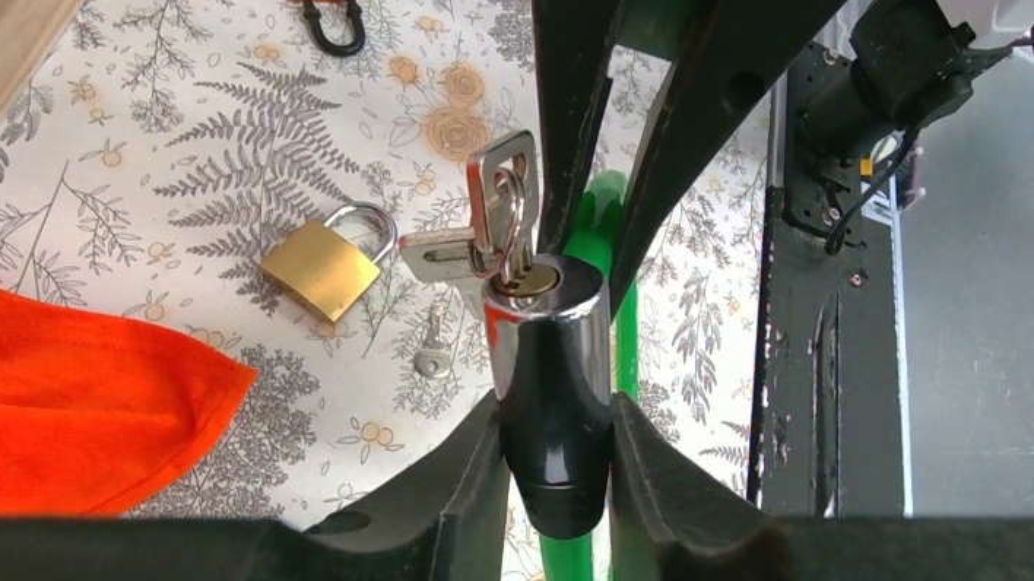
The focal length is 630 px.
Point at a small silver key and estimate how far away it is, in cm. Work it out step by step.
Location: (431, 361)
Opposite edges: (433, 305), (433, 377)
Size in pixels = 377 - 305 = 72 px
True size ≈ 4.1 cm
Depth = focal length * true size / size in pixels = 630 * 4.1 / 72 = 35.9 cm
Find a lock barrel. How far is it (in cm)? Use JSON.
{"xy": [546, 327], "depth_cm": 9.7}
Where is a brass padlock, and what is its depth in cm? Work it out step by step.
Location: (319, 266)
Opposite edges: (306, 223), (370, 284)
Size in pixels = sqrt((370 - 306)^2 + (284 - 223)^2) = 88 px
True size ≈ 4.7 cm
Depth = focal length * true size / size in pixels = 630 * 4.7 / 88 = 33.6 cm
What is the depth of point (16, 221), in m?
0.298
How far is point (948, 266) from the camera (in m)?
0.538
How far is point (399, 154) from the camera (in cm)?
38.4
